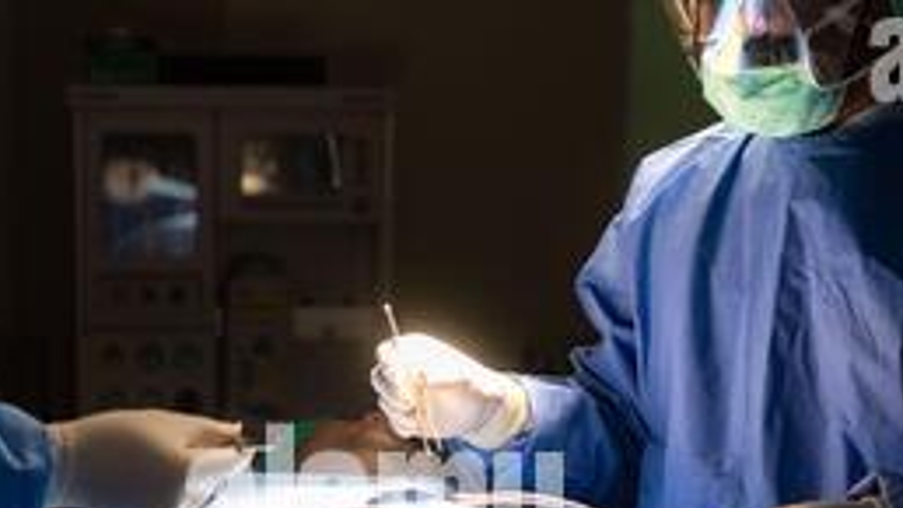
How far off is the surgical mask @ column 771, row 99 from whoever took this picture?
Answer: About 2.75 m from the camera.
